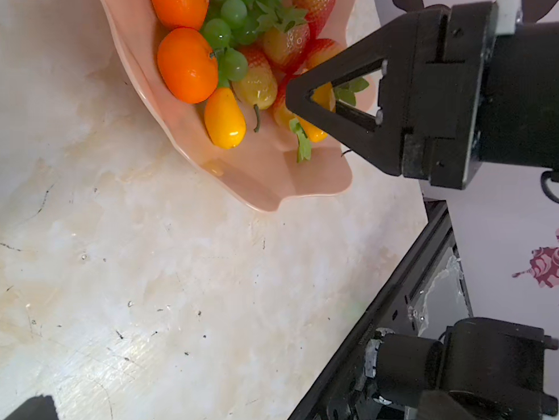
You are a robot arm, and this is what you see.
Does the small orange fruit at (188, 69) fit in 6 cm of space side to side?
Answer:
yes
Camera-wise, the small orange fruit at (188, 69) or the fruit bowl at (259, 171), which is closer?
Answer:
That's the small orange fruit.
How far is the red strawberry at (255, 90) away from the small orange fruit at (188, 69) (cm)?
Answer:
Around 6.4 cm, point to point.
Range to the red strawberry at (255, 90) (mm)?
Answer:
278 mm or so.
